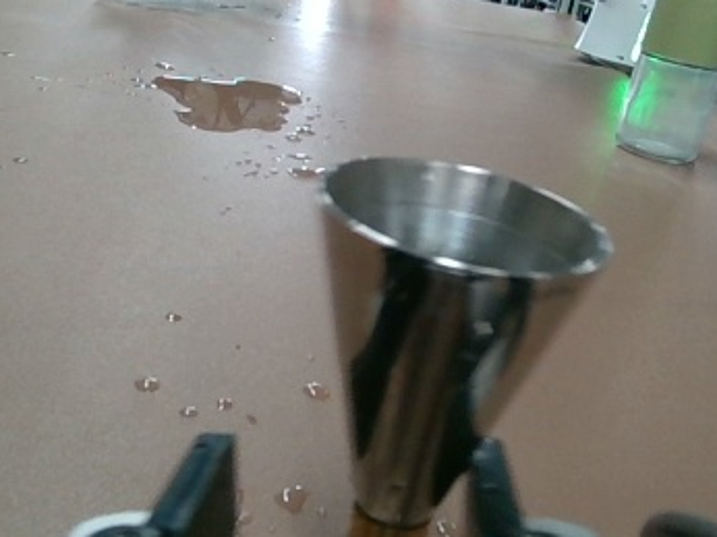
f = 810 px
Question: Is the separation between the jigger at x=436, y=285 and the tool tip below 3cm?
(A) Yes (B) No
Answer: (B) No

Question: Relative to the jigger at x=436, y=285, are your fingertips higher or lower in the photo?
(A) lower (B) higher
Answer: (A) lower

